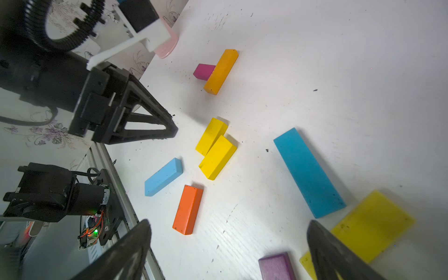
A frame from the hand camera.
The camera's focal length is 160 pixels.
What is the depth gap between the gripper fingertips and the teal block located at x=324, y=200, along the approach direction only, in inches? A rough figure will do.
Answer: 2 inches ahead.
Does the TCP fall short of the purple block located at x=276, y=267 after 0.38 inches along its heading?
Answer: yes
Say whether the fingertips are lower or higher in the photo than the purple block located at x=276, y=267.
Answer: The fingertips are higher in the photo.
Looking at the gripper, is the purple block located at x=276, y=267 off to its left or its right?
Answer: Should be right.
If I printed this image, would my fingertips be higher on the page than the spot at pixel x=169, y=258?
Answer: Yes.
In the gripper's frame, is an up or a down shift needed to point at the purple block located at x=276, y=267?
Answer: Shift down.
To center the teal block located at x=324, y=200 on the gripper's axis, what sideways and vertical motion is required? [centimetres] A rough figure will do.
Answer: Go 9 centimetres right and 3 centimetres down.
